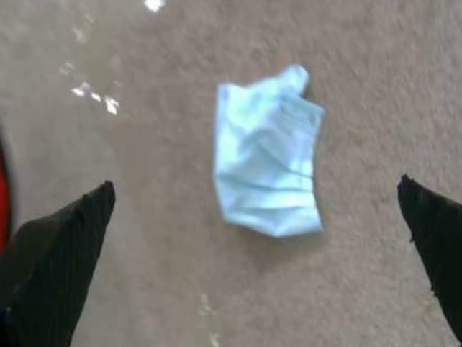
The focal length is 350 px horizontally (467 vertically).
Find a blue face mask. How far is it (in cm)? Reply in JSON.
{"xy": [266, 125], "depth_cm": 26.9}
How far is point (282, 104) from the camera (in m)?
0.275
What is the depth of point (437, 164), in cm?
25.1
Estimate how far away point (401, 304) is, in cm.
25.8
